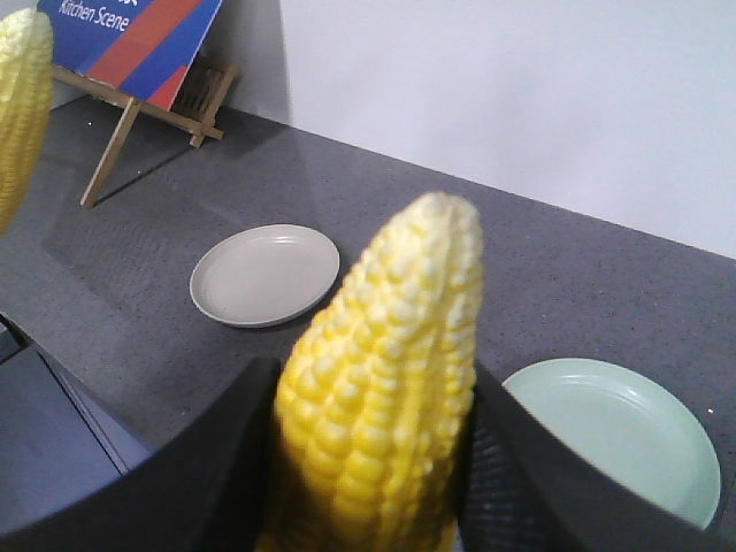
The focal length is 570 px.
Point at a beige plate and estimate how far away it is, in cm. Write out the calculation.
Pixel: (265, 274)
Edges: (193, 300), (339, 251)
Apparent span = sqrt((339 - 193)^2 + (300 - 251)^2) = 154 px
Real span: about 20.7 cm
Distance = focal length * real span / apparent span = 570 * 20.7 / 154 = 76.6 cm
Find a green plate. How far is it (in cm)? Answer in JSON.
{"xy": [621, 437], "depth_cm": 55.2}
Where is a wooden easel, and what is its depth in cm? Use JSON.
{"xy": [113, 152], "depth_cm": 99.1}
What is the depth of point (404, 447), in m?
0.095
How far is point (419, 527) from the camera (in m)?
0.100
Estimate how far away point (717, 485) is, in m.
0.499
